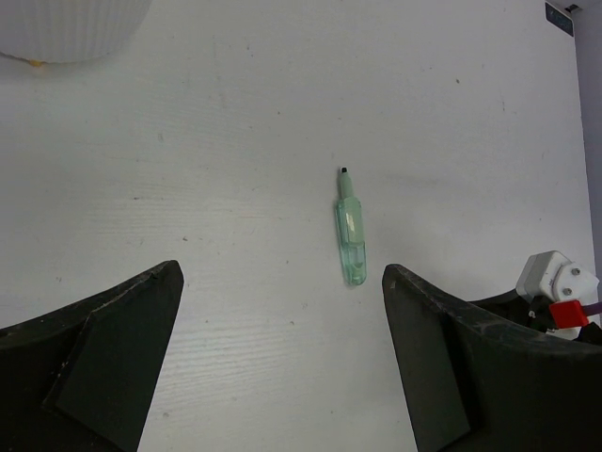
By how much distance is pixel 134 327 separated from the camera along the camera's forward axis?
110mm

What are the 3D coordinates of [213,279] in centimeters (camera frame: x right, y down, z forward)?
(-6.5, 4.0, 30.1)

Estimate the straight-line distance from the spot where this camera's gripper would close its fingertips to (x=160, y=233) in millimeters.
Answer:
164

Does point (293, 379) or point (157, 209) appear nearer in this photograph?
point (157, 209)

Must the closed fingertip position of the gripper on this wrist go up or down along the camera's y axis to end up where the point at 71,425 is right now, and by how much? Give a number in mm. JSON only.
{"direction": "down", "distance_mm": 26}

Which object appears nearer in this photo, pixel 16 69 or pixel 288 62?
pixel 16 69

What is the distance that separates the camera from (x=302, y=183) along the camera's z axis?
1.154ft

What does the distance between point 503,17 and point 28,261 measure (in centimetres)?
69.7

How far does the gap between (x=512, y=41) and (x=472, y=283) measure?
0.40 meters

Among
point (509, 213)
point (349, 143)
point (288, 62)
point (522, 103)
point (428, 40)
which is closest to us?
point (288, 62)

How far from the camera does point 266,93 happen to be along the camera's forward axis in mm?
338

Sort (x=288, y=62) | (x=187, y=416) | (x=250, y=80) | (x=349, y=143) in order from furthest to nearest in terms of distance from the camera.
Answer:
(x=349, y=143)
(x=288, y=62)
(x=250, y=80)
(x=187, y=416)

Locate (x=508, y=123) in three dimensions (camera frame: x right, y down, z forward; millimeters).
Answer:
(326, -161, 556)

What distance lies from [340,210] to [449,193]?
18.6cm

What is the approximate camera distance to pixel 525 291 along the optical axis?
0.29 metres

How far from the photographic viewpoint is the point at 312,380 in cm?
34.2

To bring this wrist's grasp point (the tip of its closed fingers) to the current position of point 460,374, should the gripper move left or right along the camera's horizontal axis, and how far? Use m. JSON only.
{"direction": "right", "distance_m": 0.042}

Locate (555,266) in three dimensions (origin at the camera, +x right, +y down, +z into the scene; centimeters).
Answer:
(20.4, 2.9, 28.5)

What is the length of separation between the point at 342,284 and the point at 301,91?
19.4 centimetres

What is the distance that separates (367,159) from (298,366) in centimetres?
22.2

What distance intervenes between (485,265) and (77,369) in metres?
0.52

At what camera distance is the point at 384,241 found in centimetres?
40.3

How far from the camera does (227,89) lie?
12.52 inches

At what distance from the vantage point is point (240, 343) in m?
0.31

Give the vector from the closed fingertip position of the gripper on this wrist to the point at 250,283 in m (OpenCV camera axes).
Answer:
(-0.032, 0.030, 0.168)

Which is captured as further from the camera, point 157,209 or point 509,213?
point 509,213

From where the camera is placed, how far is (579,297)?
279 millimetres
